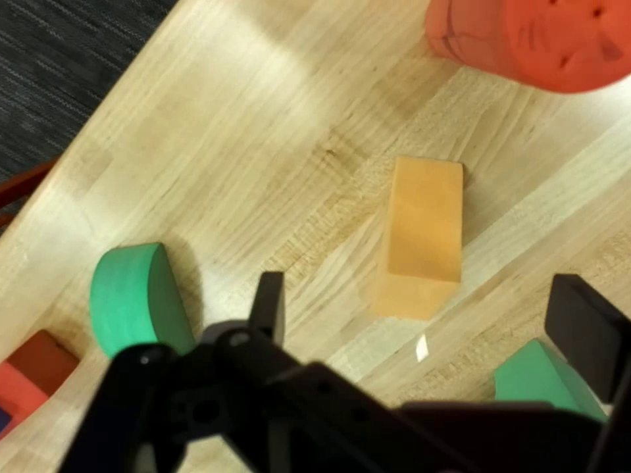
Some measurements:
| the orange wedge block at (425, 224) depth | 251 millimeters. |
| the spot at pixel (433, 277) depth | 238 millimeters. |
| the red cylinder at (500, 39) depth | 112 millimeters. |
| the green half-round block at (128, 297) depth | 279 millimeters. |
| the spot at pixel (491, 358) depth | 316 millimeters. |
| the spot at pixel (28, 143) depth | 1300 millimeters. |
